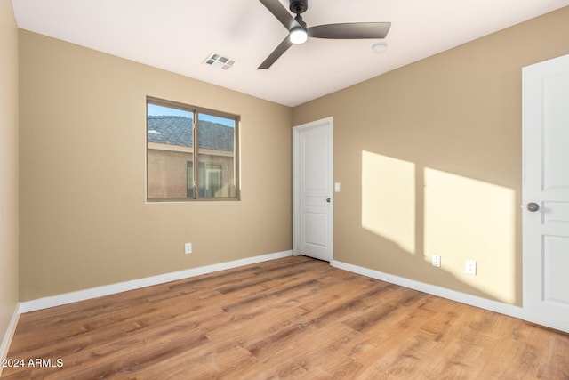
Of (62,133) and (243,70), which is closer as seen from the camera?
(62,133)

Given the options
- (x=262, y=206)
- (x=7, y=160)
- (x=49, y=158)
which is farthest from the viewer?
(x=262, y=206)

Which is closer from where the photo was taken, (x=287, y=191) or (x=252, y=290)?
(x=252, y=290)

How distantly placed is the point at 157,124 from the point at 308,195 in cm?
241

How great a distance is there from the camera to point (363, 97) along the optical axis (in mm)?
3469

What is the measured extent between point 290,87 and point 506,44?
7.58ft

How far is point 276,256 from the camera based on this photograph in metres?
4.28

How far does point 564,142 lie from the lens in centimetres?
200

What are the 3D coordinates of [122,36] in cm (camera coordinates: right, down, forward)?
(-151, -144, 248)

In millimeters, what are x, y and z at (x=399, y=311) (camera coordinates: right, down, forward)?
(1028, 1087, 2373)

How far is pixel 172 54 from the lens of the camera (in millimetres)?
2807

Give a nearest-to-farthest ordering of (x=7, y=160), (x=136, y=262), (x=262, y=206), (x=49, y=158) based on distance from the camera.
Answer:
(x=7, y=160), (x=49, y=158), (x=136, y=262), (x=262, y=206)

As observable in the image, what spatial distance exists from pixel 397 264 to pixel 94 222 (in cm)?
330

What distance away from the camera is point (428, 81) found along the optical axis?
2832mm

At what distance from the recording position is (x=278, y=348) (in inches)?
71.7

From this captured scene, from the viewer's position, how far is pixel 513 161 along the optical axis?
2.29 meters

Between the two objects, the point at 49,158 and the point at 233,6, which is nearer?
the point at 233,6

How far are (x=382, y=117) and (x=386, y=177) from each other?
2.40 ft

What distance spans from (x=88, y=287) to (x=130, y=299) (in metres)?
0.44

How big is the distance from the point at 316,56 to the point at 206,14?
1185mm

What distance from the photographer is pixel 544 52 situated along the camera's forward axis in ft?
7.07

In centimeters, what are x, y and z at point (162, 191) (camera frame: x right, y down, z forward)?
(-149, 2, 324)

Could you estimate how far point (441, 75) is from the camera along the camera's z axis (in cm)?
273
